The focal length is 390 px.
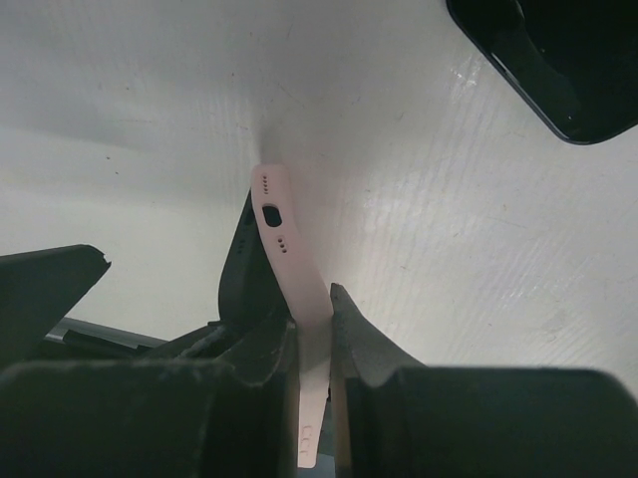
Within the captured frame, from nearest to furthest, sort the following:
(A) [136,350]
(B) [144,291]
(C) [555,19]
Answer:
(C) [555,19]
(B) [144,291]
(A) [136,350]

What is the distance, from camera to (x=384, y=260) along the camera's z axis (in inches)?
7.19

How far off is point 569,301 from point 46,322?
21.6 centimetres

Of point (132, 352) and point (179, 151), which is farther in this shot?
point (132, 352)

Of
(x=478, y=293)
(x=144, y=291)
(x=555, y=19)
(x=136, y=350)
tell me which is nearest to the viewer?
(x=555, y=19)

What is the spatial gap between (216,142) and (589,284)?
0.169 m

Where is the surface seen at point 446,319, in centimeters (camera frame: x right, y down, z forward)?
(6.7, 4.0, 20.7)

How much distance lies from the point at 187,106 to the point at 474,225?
120mm

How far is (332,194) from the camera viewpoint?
160 mm

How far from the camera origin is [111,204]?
0.632 ft

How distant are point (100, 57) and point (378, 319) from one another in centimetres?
17.5

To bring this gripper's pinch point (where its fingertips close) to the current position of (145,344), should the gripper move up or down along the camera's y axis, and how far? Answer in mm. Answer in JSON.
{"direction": "down", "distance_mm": 60}

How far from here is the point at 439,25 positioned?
4.26 inches

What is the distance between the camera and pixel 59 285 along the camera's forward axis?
0.136 m

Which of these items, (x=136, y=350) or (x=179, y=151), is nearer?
(x=179, y=151)

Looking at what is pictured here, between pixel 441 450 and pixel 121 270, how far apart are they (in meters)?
0.243

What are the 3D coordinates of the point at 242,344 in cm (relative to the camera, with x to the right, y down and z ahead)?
(-1.8, 2.3, 8.8)

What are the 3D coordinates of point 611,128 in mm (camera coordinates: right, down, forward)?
(86, -34, 113)

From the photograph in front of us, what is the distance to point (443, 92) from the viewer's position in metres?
0.121

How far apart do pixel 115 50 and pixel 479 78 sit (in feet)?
0.397

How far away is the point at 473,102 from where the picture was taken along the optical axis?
122 millimetres

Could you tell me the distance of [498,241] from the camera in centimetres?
16.1

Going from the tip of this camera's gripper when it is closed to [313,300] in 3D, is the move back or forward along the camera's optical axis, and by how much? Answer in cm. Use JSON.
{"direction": "back", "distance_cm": 4.7}

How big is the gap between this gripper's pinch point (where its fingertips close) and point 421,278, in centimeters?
6.2

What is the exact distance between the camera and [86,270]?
14.3 centimetres

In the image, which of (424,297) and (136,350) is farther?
(136,350)

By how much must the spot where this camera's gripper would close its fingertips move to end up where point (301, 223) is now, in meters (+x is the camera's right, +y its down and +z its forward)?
(-0.007, -0.027, 0.026)
